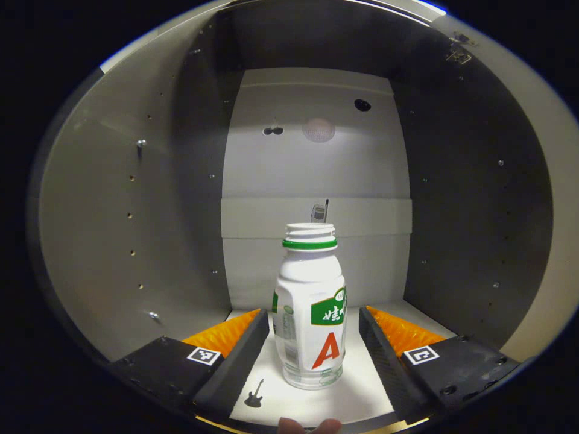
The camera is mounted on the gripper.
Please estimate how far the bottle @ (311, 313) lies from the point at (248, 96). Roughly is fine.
roughly 41 cm

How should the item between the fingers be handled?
Grip it gently around the body and keep it upright, since its top appears to be uncapped.

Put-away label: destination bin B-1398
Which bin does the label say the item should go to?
B-1398

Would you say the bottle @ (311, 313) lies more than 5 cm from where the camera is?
yes

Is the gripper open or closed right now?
Open

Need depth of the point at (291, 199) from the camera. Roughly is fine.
roughly 29 cm

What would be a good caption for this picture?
A white container with a green label stands between two gripper fingers inside a grey-walled enclosure.

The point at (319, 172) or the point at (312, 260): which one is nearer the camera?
the point at (312, 260)

